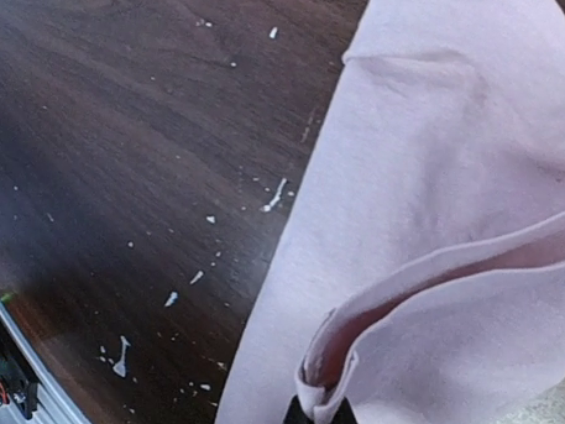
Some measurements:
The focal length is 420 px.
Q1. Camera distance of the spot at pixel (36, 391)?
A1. 0.303 m.

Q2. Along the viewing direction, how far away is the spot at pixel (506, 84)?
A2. 0.110 m.

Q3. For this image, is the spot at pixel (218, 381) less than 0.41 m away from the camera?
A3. Yes.

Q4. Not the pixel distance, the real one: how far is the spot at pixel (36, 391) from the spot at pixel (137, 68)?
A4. 0.291 m.

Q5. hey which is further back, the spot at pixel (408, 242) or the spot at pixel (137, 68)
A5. The spot at pixel (137, 68).

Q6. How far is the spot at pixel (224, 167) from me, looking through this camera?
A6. 0.173 m.

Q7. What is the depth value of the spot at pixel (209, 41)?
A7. 0.170 m.

